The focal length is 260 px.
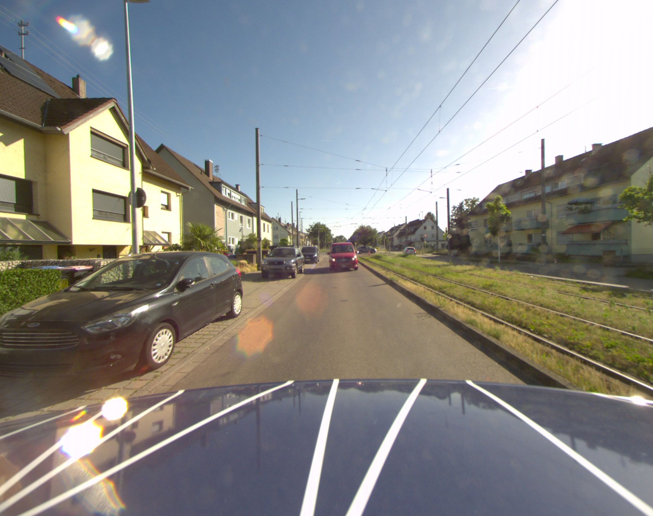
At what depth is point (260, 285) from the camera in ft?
39.4

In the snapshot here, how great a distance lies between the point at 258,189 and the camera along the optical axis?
18125mm

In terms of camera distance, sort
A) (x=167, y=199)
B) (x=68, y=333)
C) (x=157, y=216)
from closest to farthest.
(x=68, y=333)
(x=157, y=216)
(x=167, y=199)

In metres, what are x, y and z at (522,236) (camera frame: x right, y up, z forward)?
(24.39, 2.66, 30.98)

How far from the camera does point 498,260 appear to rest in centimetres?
2675

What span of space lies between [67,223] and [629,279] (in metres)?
24.8

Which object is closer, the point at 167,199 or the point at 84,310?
the point at 84,310

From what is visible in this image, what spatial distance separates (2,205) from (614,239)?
37.5 metres

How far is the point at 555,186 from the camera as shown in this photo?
1039 inches

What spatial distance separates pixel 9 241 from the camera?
29.9 feet

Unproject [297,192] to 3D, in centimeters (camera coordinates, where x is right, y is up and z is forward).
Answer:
(-403, 939, 3696)

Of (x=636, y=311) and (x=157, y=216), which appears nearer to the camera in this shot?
(x=636, y=311)

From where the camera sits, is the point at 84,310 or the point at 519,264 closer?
the point at 84,310

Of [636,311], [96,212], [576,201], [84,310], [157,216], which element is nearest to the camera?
[84,310]

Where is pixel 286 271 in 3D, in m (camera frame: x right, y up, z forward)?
(-1.95, -0.63, 12.94)

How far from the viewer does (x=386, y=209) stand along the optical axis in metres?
37.1

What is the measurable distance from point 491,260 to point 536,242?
6472 mm

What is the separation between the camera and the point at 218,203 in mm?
26362

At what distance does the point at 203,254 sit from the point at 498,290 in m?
13.9

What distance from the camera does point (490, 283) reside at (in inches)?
435

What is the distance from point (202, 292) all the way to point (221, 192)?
26042mm

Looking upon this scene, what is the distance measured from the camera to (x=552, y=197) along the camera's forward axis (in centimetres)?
2594

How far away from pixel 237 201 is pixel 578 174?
35.8 m
